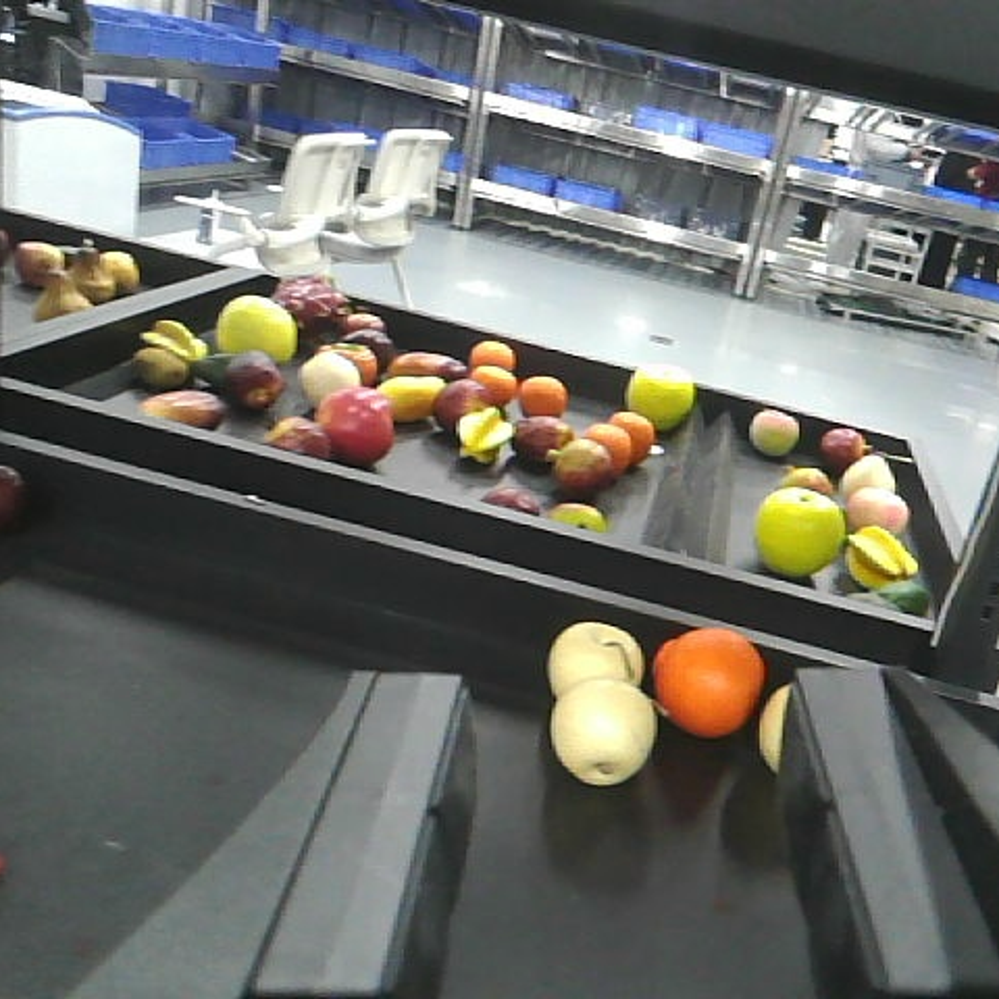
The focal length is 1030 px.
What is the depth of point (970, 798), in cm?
9.0
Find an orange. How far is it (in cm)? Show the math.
Pixel: (706, 667)
Edge pixels: (654, 682), (762, 682)
Apparent size = 762 − 654 = 108 px
Physical size ≈ 9.2 cm
Depth = focal length × physical size / apparent size = 1030 × 9.2 / 108 = 87.7 cm
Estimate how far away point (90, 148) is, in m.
2.76
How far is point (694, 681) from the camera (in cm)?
85.8
